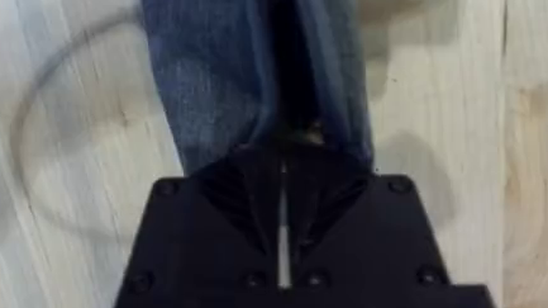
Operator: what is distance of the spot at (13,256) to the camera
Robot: 277 mm.
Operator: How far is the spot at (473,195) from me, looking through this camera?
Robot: 277 mm.
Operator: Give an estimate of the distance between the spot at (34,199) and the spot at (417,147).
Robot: 218 mm.
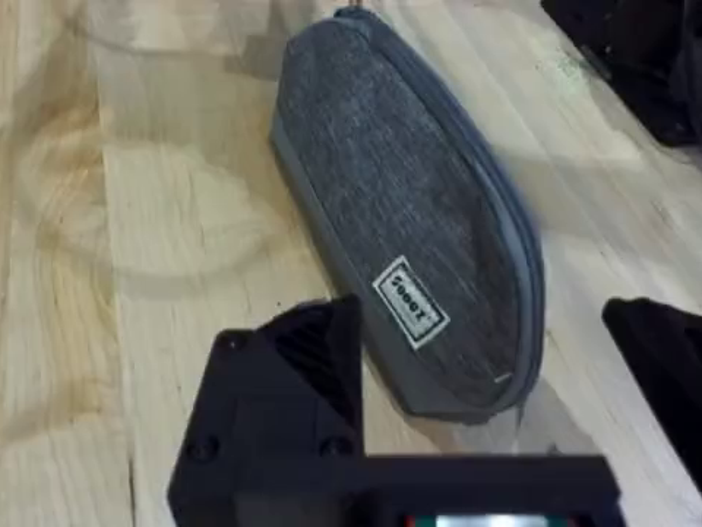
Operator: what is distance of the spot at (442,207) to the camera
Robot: 222 mm.
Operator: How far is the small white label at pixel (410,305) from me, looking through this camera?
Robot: 227 mm.
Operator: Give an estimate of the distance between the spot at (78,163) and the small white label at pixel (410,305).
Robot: 209 mm.
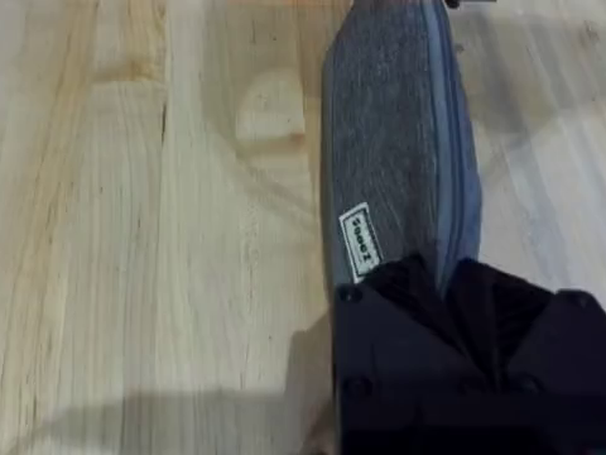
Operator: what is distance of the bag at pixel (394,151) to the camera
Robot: 219 mm.
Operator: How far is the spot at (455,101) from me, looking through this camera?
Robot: 211 mm.
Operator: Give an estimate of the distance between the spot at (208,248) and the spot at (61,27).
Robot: 192 mm.
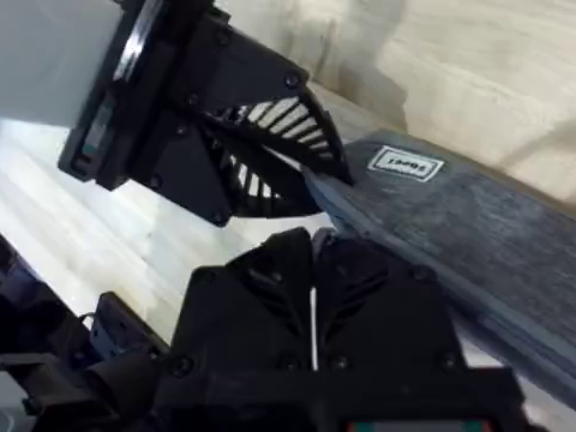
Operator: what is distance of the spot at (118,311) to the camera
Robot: 468 mm.
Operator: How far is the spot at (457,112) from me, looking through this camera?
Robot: 261 mm.
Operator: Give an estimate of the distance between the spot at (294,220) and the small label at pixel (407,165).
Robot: 123 mm.
